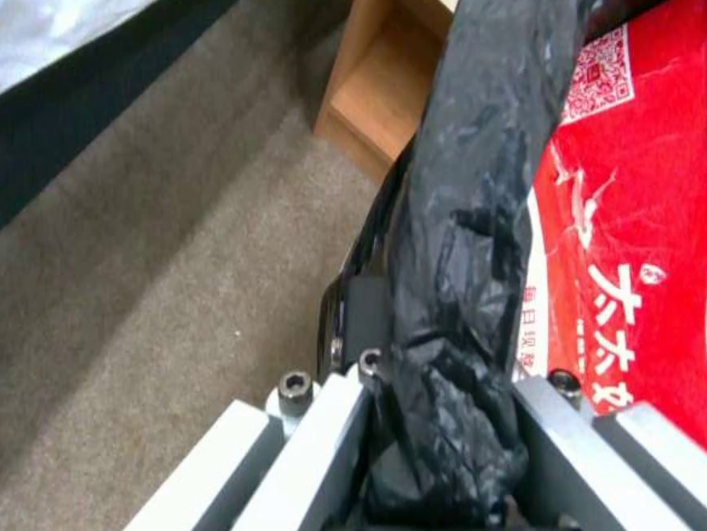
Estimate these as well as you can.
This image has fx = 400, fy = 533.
- depth of the red wrapper @ 646,221
(in inches)
- approx. 5.8 inches
- how far the red wrapper @ 646,221 from the spot at 633,90
(in inches)
- approx. 1.6 inches
- The spot at 624,128 is less than 9.2 inches from camera, true? True or false?
- true
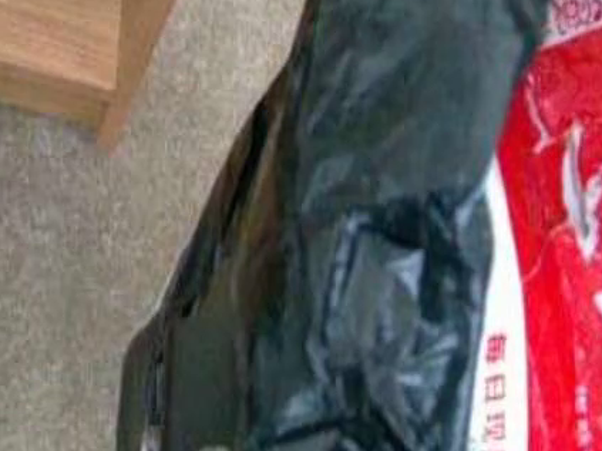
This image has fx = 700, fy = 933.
- depth of the spot at 211,22
(in inches)
- approx. 21.8 inches
- how far the black liner @ 356,391 from the spot at 338,252
(in inches)
- approx. 0.4 inches
- The spot at 520,337 is less than 10 inches from camera, true? True or false?
- true
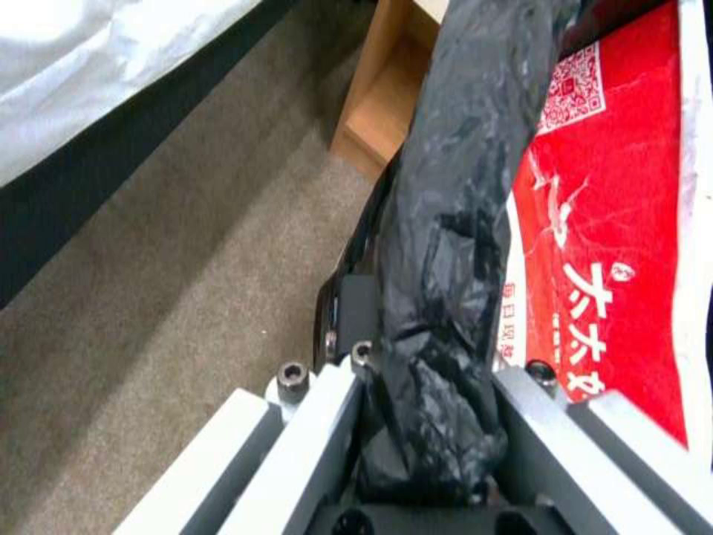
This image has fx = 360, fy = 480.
- depth of the spot at 660,454
(in inches)
- approx. 2.6 inches
- how far the spot at 661,150 from the spot at 30,347
(in inches)
- approx. 24.0 inches
- The spot at 685,22 is less than 3 inches from camera, true? True or false?
- false
